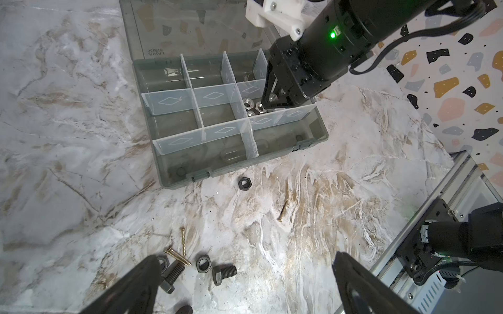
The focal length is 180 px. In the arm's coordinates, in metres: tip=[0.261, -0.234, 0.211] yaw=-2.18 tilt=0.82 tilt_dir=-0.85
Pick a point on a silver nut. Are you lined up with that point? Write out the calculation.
Silver nut: pixel (203, 264)
Spot straight below the gripper: (214, 242)
Gap right in the image ≈ -0.014 m
Gap up in the image ≈ -0.029 m
Image right, in the arm's axes = (cos(yaw), sin(yaw)) = (cos(-2.18), sin(-2.18)) = (-0.572, -0.820)
Image up, in the arm's axes = (-sin(yaw), cos(yaw)) = (0.820, -0.572)
Move = gap right × image right + gap up × image up = -0.014 × (-0.572, -0.820) + (-0.029) × (0.820, -0.572) = (-0.016, 0.028) m
New position = tip + move = (0.261, -0.234) + (-0.016, 0.028) = (0.245, -0.206) m
Distance to move = √((-0.016)² + 0.028²) = 0.032 m
Lined up (within 0.02 m)? 0.032 ≥ 0.02, so no
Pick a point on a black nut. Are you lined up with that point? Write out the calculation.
Black nut: pixel (245, 182)
Spot straight below the gripper: (214, 242)
Gap right in the image ≈ 0.049 m
Gap up in the image ≈ 0.092 m
Image right, in the arm's axes = (cos(yaw), sin(yaw)) = (cos(-2.18), sin(-2.18)) = (-0.572, -0.820)
Image up, in the arm's axes = (-sin(yaw), cos(yaw)) = (0.820, -0.572)
Move = gap right × image right + gap up × image up = 0.049 × (-0.572, -0.820) + 0.092 × (0.820, -0.572) = (0.047, -0.093) m
New position = tip + move = (0.261, -0.234) + (0.047, -0.093) = (0.308, -0.327) m
Distance to move = √(0.047² + (-0.093)²) = 0.104 m
Lined up (within 0.02 m)? 0.104 ≥ 0.02, so no
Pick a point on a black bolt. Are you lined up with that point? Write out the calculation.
Black bolt: pixel (228, 272)
Spot straight below the gripper: (214, 242)
Gap right in the image ≈ 0.022 m
Gap up in the image ≈ -0.038 m
Image right, in the arm's axes = (cos(yaw), sin(yaw)) = (cos(-2.18), sin(-2.18)) = (-0.572, -0.820)
Image up, in the arm's axes = (-sin(yaw), cos(yaw)) = (0.820, -0.572)
Move = gap right × image right + gap up × image up = 0.022 × (-0.572, -0.820) + (-0.038) × (0.820, -0.572) = (-0.044, 0.004) m
New position = tip + move = (0.261, -0.234) + (-0.044, 0.004) = (0.217, -0.230) m
Distance to move = √((-0.044)² + 0.004²) = 0.044 m
Lined up (within 0.02 m)? 0.044 ≥ 0.02, so no
